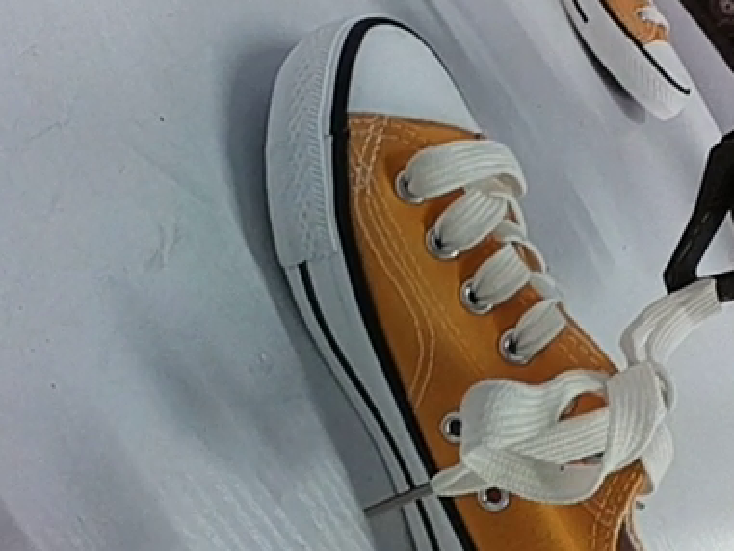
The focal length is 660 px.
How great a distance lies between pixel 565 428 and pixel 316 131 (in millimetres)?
98

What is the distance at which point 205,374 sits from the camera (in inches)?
6.48

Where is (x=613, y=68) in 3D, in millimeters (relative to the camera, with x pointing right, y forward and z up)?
(166, 406, 140)

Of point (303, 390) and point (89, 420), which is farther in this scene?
point (303, 390)

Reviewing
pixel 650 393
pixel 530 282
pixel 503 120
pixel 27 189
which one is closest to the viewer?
pixel 650 393

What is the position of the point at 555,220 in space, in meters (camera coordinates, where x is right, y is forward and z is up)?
(0.090, 0.303, 0.026)

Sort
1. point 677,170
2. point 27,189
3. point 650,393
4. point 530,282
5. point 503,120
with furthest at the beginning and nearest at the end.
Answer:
point 677,170 → point 503,120 → point 530,282 → point 27,189 → point 650,393

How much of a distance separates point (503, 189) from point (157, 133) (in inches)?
3.95

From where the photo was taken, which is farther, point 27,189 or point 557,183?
point 557,183

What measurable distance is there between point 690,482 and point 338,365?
0.797 ft

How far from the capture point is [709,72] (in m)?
0.602

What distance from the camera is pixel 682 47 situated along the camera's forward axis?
2.002 feet

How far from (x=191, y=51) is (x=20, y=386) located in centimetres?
11.9

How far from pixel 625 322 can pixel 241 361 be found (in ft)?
0.716

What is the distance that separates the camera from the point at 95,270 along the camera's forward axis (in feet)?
0.507

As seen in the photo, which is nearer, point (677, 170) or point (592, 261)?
point (592, 261)

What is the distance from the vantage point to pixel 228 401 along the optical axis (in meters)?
0.166

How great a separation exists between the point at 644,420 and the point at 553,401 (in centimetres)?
1.9

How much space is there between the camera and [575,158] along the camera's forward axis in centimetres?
34.3

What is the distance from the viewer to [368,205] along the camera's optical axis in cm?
16.8

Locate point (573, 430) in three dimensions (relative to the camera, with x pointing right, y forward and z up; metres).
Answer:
(0.041, 0.123, -0.031)

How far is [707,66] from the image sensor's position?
1.972 ft

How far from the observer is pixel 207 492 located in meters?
0.153
